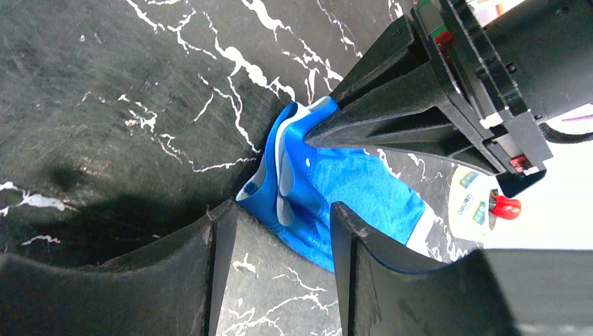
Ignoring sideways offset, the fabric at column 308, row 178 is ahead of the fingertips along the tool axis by 2.7cm.
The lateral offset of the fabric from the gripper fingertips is 1.5cm right.
